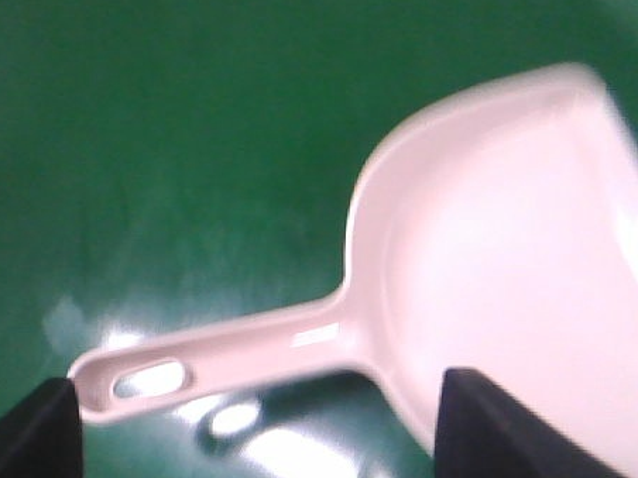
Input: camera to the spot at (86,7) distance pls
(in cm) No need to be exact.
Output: Close to 47 centimeters.
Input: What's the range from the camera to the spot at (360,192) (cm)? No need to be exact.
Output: It's about 34 centimeters away.
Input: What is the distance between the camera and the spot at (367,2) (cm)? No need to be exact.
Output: The spot at (367,2) sits about 45 centimeters away.
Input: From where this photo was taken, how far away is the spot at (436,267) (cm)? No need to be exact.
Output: Looks like 37 centimeters.
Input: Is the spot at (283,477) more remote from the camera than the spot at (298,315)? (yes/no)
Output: Yes.
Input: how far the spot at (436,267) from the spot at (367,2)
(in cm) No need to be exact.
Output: Just about 18 centimeters.
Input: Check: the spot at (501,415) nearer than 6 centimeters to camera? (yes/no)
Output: No.
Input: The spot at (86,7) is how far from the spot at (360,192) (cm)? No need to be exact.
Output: roughly 27 centimeters
